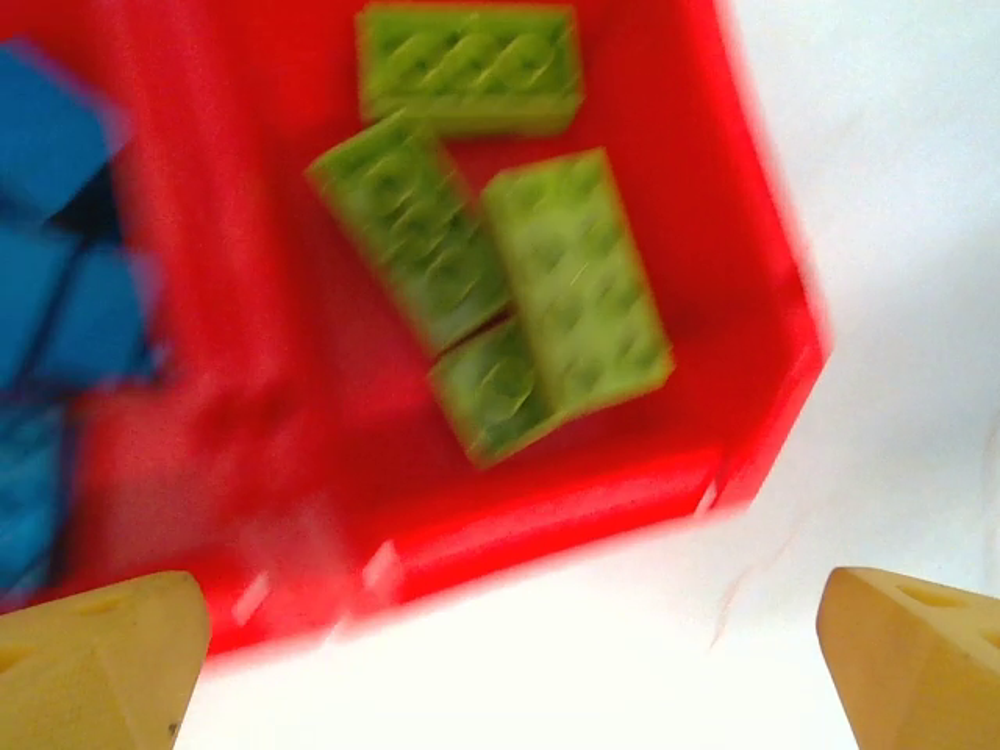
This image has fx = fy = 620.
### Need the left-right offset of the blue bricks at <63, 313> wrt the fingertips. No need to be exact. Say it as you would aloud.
Left: one hundred seven millimetres

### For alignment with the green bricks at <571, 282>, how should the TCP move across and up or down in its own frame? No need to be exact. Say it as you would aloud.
Right: sixteen millimetres / up: twenty-three millimetres

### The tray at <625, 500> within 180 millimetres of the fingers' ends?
Yes

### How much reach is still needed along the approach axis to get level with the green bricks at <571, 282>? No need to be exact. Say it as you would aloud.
Eighty-nine millimetres

